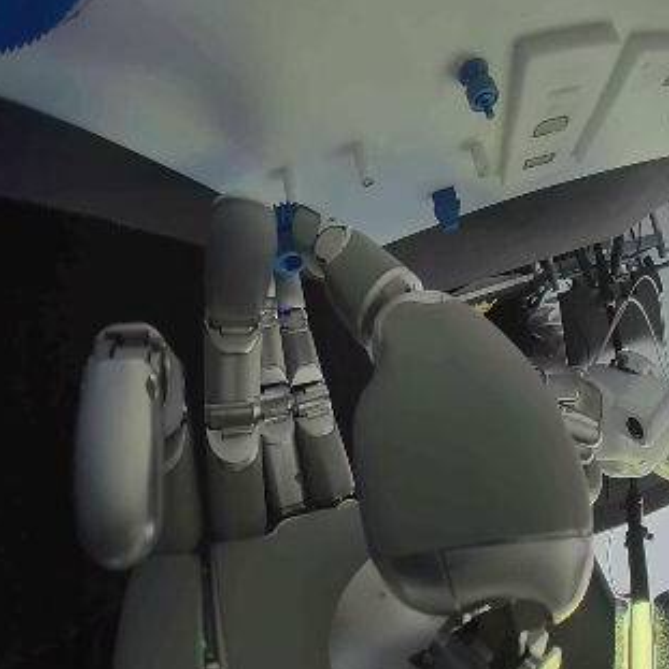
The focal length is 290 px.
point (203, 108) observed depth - 9.7 centimetres
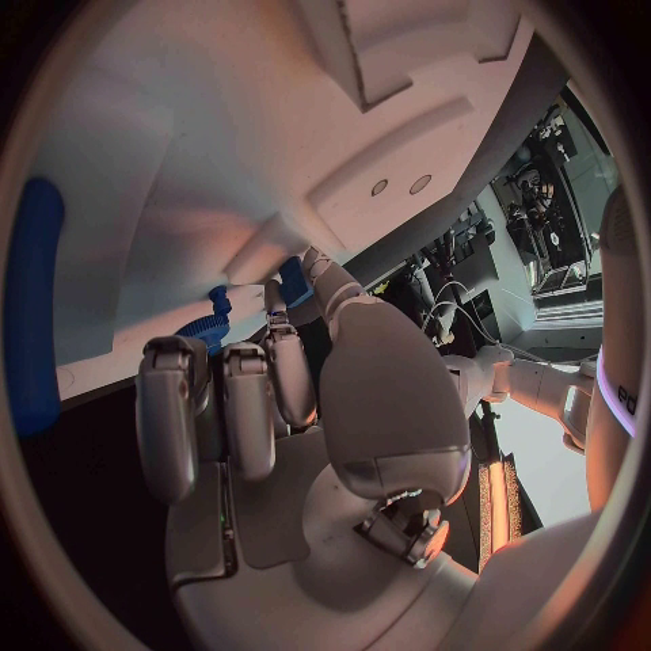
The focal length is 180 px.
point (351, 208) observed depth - 11.0 centimetres
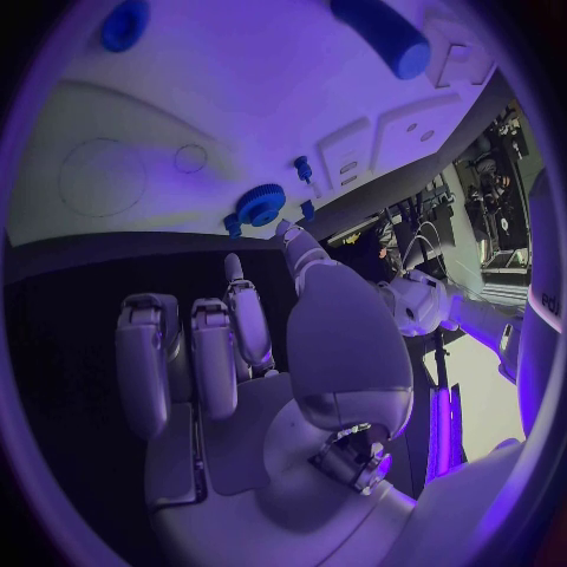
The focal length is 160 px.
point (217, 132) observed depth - 7.6 centimetres
